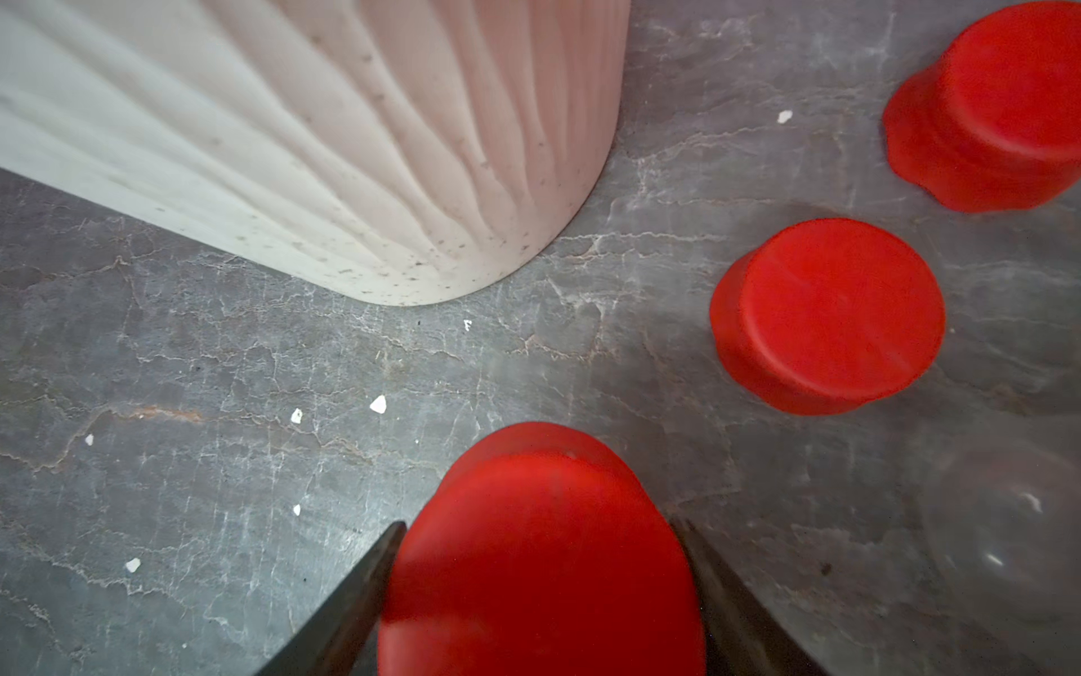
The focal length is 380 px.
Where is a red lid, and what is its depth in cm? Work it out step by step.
Location: (542, 573)
Edge pixels: (400, 549), (681, 549)
Apparent size = 681 - 400 = 281 px
Actual size ≈ 5.8 cm
Depth = focal length * actual size / apparent size = 380 * 5.8 / 281 = 7.8 cm
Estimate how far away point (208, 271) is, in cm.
23.8
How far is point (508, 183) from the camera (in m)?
0.13
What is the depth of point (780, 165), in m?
0.18
